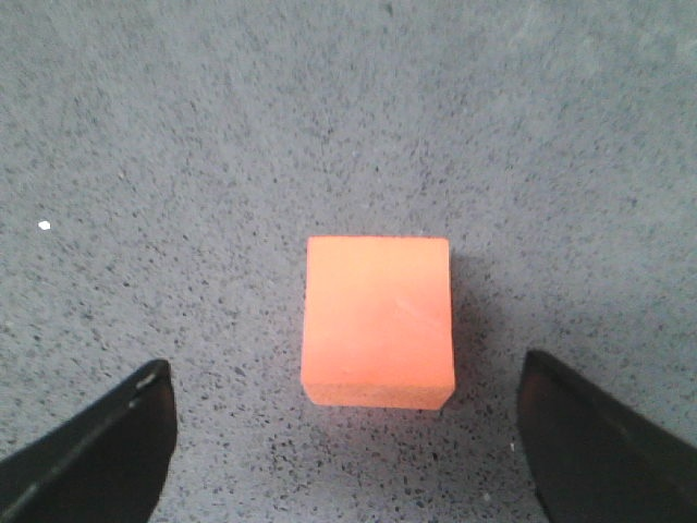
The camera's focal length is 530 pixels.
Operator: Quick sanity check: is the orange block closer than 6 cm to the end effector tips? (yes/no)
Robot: no
